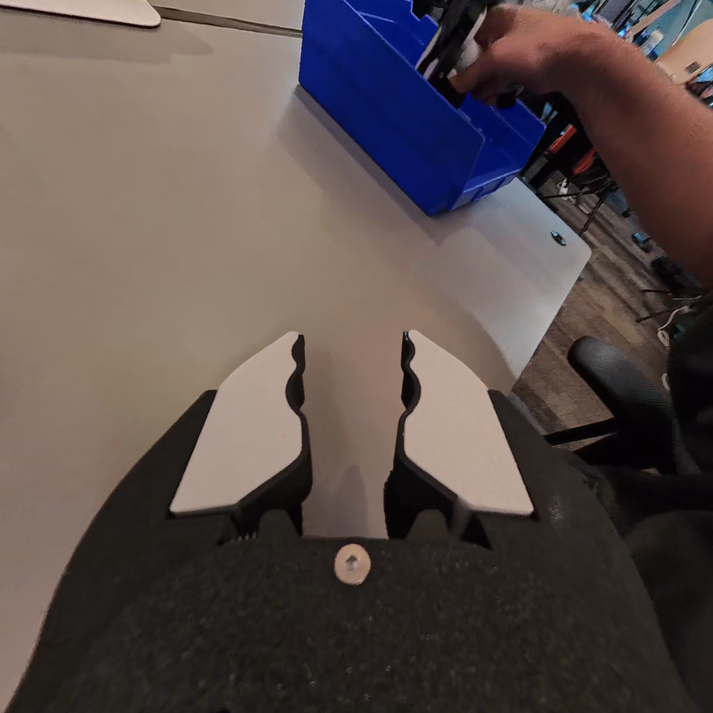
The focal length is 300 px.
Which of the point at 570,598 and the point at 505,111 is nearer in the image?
the point at 570,598

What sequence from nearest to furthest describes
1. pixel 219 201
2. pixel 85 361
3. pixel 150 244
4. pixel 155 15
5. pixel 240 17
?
pixel 85 361 < pixel 150 244 < pixel 219 201 < pixel 155 15 < pixel 240 17

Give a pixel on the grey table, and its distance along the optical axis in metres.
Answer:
(154, 231), 0.223 metres

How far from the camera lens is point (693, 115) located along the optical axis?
0.844 ft

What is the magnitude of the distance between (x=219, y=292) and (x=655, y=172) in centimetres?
40.3

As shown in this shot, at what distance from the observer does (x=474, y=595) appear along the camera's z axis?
0.149 ft

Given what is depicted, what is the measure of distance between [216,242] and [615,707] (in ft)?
0.929

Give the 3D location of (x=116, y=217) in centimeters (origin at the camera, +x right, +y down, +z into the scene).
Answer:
(-17.4, -10.1, 21.6)

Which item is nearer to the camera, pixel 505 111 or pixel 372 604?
pixel 372 604

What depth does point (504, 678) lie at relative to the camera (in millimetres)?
38

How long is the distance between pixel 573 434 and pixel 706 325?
1.259ft

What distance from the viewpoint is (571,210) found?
267.5cm

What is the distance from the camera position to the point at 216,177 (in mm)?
271

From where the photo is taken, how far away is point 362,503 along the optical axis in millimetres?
194

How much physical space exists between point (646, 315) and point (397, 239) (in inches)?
114.84

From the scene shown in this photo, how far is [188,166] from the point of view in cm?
26.5

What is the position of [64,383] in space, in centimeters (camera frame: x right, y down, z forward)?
(-15.8, 1.4, 16.1)

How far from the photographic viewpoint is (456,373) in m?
0.100
